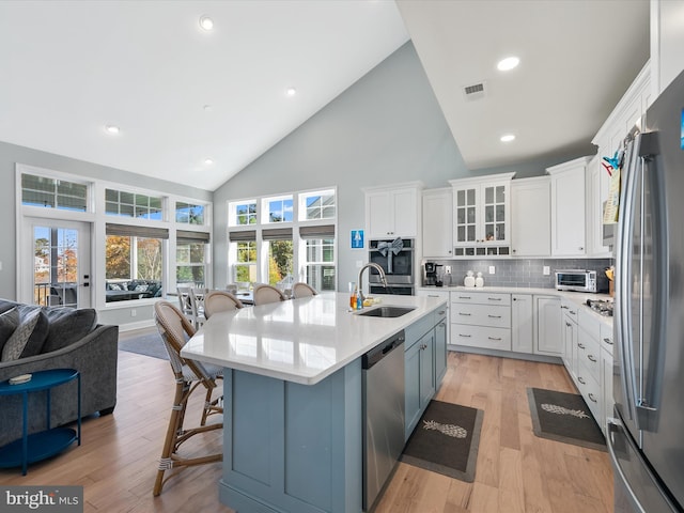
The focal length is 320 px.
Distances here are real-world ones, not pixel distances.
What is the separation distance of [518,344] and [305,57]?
16.3 feet

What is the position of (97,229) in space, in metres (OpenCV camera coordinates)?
(-4.18, -0.47, 5.43)

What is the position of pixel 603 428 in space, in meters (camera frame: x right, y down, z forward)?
(1.82, 1.20, 2.21)

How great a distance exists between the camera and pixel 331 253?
619 cm

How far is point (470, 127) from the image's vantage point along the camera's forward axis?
3.42 meters

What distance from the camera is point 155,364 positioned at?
155 inches

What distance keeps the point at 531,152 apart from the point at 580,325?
8.12 feet

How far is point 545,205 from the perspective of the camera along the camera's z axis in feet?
13.5

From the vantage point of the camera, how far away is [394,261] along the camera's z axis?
187 inches

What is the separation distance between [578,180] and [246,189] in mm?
5965

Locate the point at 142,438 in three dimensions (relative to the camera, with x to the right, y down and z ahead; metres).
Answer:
(-1.44, 1.32, 2.30)

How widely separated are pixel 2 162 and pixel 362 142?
17.5 ft

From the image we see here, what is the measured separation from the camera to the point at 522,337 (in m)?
3.97

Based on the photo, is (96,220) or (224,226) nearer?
(96,220)

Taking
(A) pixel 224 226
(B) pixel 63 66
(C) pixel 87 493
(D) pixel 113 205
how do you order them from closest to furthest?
(C) pixel 87 493 → (B) pixel 63 66 → (D) pixel 113 205 → (A) pixel 224 226

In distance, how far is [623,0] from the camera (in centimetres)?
179

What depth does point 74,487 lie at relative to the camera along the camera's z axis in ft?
5.90

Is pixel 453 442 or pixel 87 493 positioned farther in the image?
pixel 453 442

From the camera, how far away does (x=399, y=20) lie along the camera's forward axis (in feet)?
15.5

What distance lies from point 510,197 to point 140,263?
21.7 ft

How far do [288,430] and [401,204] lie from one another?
152 inches

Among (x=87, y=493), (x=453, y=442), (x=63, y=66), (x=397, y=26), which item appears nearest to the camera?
(x=87, y=493)
